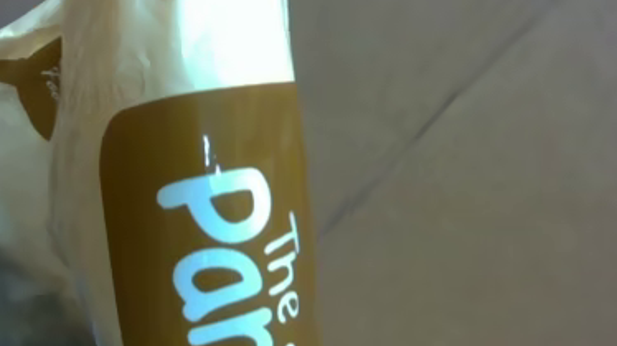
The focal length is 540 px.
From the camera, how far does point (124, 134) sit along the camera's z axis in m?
0.062

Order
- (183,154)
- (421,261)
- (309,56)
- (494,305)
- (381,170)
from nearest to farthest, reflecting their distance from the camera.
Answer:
(183,154) < (309,56) < (381,170) < (421,261) < (494,305)

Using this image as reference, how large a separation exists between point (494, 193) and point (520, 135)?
0.096 ft

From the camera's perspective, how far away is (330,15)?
0.192m

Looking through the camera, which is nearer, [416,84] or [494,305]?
[416,84]

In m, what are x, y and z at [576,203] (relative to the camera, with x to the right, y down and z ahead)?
(0.120, 0.015, 0.258)

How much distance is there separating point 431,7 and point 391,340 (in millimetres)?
181

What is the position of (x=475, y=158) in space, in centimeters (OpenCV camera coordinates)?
(6.9, -0.5, 23.6)

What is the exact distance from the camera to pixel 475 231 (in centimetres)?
25.9

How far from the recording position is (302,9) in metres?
0.189

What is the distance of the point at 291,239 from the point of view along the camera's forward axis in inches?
2.75

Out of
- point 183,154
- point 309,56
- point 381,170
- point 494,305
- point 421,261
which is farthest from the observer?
point 494,305

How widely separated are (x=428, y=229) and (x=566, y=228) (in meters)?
0.067

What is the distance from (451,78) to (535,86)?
34 millimetres

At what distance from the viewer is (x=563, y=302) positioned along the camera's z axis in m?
0.298

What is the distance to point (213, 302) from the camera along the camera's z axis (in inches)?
2.48

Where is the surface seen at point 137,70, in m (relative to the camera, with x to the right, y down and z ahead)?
(-0.020, -0.012, 0.062)

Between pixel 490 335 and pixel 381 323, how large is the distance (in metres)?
0.065

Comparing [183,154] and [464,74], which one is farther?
[464,74]

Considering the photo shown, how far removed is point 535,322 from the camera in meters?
0.304

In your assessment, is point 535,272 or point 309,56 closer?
point 309,56

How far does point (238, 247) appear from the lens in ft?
0.211

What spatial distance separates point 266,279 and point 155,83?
0.027 metres
